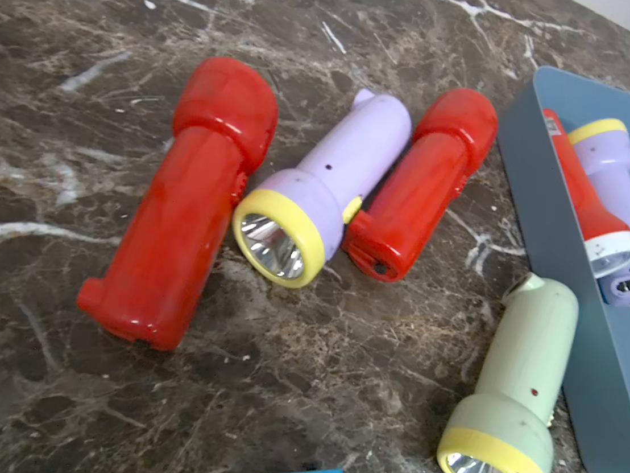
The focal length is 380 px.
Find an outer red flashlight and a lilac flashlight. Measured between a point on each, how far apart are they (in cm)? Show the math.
Outer red flashlight: at (144, 298), depth ≈ 14.1 cm
Lilac flashlight: at (292, 215), depth ≈ 15.7 cm
Offset in the image plane ≈ 6.2 cm
Depth offset = 15.7 - 14.1 = 1.6 cm
Total distance = sqrt(offset in the image plane^2 + depth offset^2) = sqrt(6.2^2 + 1.6^2) = 6.4 cm
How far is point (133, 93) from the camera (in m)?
0.200
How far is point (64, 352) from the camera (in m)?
0.155
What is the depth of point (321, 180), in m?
0.175
